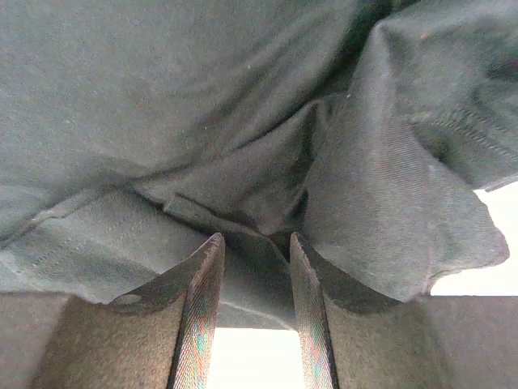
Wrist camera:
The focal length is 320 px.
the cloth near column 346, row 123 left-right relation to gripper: right
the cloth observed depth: 5 inches
